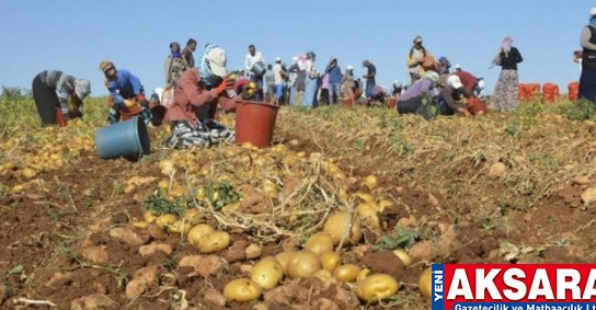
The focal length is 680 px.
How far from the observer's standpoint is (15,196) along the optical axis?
5520 millimetres

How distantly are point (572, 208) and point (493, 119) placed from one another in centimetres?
425

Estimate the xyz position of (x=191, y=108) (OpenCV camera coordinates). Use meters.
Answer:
(-1.19, -0.51, 7.60)

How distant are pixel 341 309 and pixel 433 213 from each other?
6.31 feet

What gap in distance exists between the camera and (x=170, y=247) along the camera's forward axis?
144 inches

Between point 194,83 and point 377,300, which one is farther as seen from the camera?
point 194,83

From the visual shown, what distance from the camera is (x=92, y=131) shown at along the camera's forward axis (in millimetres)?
9433

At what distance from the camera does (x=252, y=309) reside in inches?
110

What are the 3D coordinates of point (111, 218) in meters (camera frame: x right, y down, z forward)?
(-1.19, 0.40, 4.35)

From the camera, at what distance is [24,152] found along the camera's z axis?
7.96m

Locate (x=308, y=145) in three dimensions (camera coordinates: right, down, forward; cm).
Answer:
(13, -12, 846)

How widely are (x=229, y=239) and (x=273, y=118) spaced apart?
3.71 meters

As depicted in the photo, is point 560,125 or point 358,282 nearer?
point 358,282

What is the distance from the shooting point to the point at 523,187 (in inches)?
210

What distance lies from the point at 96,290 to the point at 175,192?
1.30 m

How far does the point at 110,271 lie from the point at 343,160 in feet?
12.8

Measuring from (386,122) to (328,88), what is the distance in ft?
30.2

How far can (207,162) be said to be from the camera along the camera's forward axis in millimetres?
5736

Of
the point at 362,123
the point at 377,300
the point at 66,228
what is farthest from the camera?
the point at 362,123

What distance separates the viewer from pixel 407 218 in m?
3.79

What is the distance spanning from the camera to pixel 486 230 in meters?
3.81

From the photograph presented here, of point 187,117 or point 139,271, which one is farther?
point 187,117

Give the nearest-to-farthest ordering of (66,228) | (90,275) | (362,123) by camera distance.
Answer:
(90,275) < (66,228) < (362,123)
